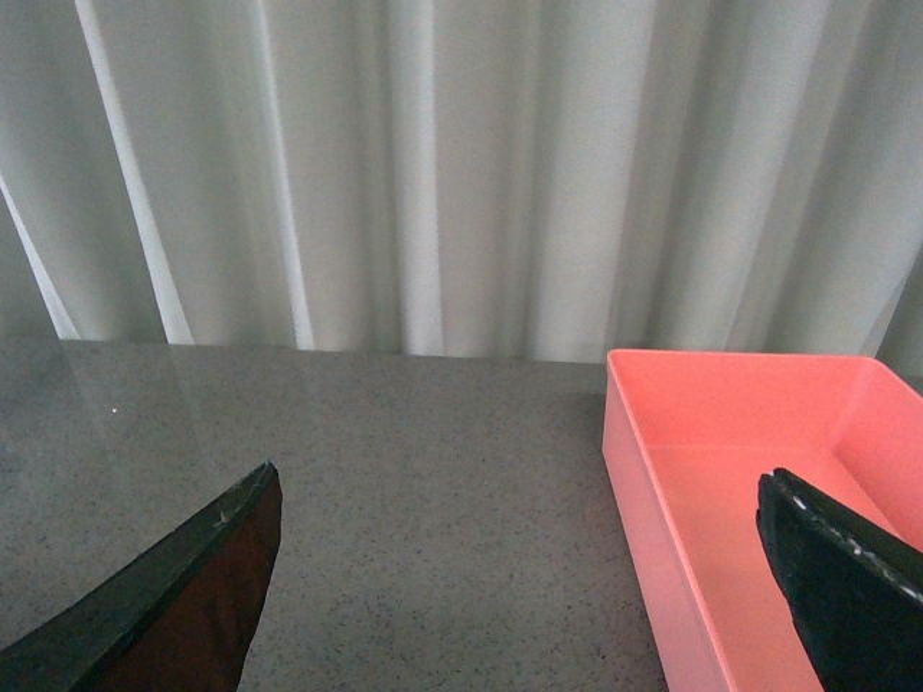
Question: How far are the tips of the gripper jaws from the bin near (x=678, y=548), in inches? Answer in a sentence.
Answer: The bin near (x=678, y=548) sits 9.8 in from the gripper's fingertips.

